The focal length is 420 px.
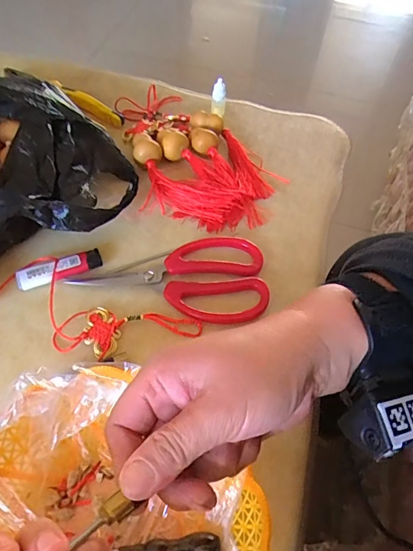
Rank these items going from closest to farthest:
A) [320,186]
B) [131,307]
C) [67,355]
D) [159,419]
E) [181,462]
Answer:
[181,462] < [159,419] < [67,355] < [131,307] < [320,186]

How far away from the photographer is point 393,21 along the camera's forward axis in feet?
5.70

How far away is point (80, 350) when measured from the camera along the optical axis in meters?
0.37

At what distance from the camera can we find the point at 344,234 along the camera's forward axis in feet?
3.66

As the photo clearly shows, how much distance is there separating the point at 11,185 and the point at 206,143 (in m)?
0.23

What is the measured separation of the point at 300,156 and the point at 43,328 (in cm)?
37.5

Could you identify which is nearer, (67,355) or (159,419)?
(159,419)

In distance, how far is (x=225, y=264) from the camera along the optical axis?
42.4 cm

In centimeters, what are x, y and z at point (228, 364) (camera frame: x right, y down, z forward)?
(1.1, 4.6, 21.5)

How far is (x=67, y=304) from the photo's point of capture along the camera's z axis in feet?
1.31

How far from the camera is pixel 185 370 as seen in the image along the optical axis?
22.3 cm

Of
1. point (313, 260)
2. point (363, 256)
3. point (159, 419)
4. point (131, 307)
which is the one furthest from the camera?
point (313, 260)

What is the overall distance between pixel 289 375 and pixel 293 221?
0.29 metres

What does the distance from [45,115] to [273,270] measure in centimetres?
30.0

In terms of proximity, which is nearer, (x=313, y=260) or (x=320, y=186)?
(x=313, y=260)

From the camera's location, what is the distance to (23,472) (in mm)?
298

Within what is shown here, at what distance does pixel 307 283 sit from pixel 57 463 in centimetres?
27.9

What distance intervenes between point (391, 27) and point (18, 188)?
193.5 centimetres

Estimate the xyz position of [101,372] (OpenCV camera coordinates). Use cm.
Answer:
(-7.4, 6.9, 29.6)

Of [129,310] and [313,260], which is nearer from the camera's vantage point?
[129,310]

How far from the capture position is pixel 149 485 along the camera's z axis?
19.6 centimetres

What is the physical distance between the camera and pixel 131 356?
36.6 cm

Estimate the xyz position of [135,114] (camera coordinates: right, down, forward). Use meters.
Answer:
(-0.096, -0.218, 0.568)
